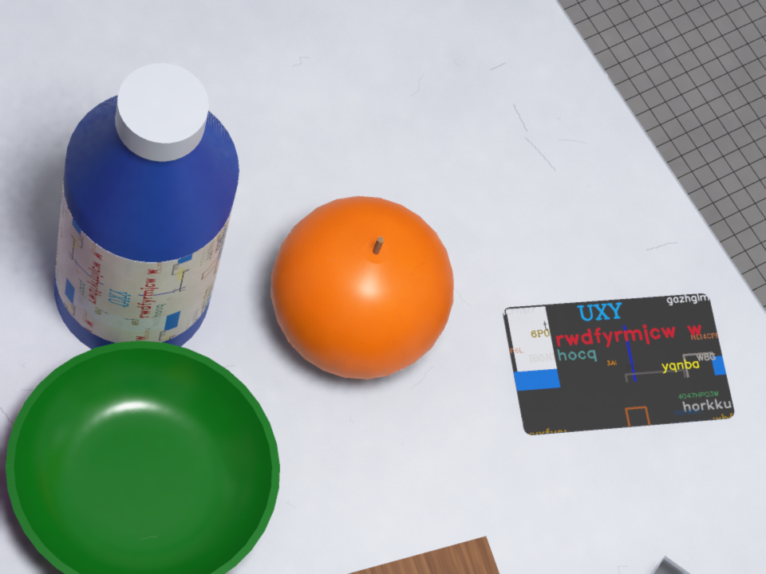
**How far is the bowl seen at <142, 463> from me, looking through this camera? Give it in cm.**
88.3

**What distance separates the card seen at <617, 363> from the camera? Give it in cm.**
93.6

**Looking at this photo, what's the depth of the bottle seen at <144, 212>? Give it in cm.**
80.3

**Work out how far point <162, 521> is from the camera's viewpoint. Give it in cm.**
87.5

**Please estimate how far the bottle seen at <144, 212> lies from the bowl seen at <142, 463>. Give it in cm.**
12.1

